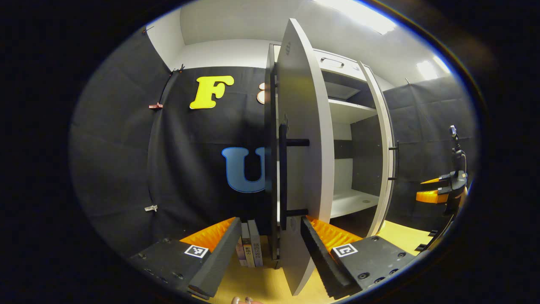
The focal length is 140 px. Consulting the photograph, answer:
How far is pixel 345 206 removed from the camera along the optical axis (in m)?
0.448

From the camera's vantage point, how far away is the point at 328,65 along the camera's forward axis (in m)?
0.429

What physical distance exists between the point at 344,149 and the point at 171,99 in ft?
3.861

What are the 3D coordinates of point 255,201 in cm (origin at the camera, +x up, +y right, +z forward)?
(-37.5, -9.8, 84.5)

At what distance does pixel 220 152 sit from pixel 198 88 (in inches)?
21.25

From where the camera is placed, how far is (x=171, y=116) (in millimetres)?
698

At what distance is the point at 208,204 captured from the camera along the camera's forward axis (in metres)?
0.751

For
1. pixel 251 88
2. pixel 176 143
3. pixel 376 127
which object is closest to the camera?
pixel 376 127

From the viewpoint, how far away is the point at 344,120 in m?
0.653

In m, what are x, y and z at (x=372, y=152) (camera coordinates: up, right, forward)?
(-0.001, 0.512, 0.543)

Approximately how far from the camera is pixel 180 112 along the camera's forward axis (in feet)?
2.366

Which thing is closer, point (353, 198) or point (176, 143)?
point (353, 198)

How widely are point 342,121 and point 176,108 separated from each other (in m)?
1.044

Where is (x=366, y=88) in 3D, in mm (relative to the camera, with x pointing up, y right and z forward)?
(375, 504, 504)

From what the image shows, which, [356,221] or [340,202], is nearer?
[340,202]

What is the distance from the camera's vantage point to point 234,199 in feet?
2.653

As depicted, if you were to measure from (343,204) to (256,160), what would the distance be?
0.582 meters

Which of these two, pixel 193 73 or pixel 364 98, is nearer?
pixel 364 98

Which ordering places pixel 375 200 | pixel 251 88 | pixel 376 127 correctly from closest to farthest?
pixel 375 200
pixel 376 127
pixel 251 88

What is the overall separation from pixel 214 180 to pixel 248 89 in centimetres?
73.2

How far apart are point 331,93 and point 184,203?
1176 millimetres

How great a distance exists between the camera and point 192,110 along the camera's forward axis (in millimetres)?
749

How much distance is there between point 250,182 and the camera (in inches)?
33.16
